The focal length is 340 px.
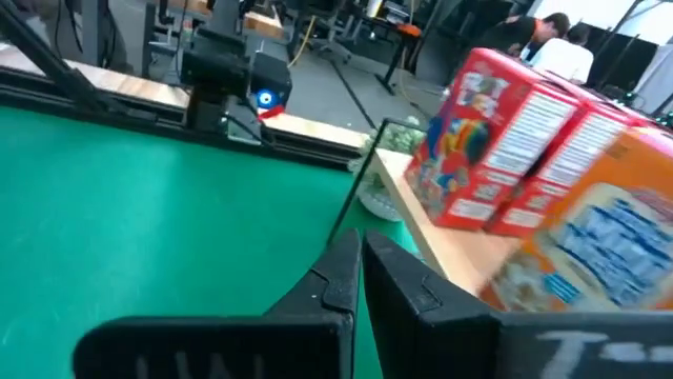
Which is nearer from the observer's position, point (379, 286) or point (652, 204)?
point (379, 286)

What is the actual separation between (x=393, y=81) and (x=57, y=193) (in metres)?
4.731

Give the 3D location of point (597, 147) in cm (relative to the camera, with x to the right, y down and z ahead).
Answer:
(18.8, -2.9, 24.1)

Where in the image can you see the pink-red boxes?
(494, 148)

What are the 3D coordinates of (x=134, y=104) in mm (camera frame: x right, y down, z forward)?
(-293, -122, 496)

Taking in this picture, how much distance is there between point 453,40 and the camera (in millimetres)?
4692

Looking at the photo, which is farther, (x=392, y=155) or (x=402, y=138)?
(x=402, y=138)

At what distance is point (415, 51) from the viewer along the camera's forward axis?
4.696m

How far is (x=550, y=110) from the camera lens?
214mm

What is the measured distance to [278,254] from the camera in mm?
384

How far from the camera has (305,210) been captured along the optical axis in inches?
18.47

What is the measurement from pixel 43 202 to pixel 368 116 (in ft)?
10.439

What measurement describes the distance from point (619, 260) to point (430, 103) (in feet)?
15.617

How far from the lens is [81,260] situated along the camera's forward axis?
29.4 cm

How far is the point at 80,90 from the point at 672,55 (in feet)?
13.772

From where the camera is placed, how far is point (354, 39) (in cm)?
450.2

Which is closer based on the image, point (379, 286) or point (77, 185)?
point (379, 286)

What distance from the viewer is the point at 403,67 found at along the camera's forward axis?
4.833 meters
